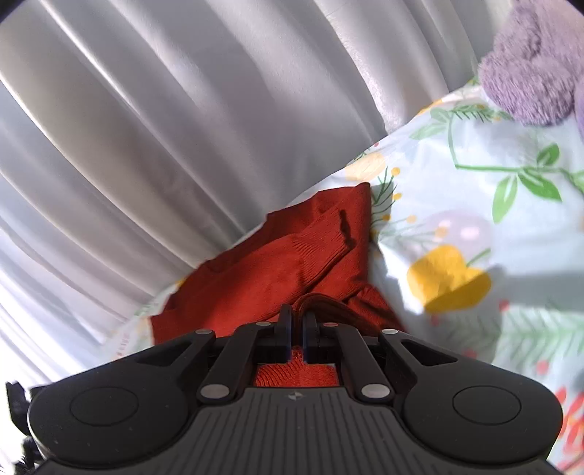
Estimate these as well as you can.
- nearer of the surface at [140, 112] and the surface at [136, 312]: surface at [140, 112]
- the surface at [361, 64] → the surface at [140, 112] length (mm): 372
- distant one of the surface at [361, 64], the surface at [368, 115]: surface at [368, 115]
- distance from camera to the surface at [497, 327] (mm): 154
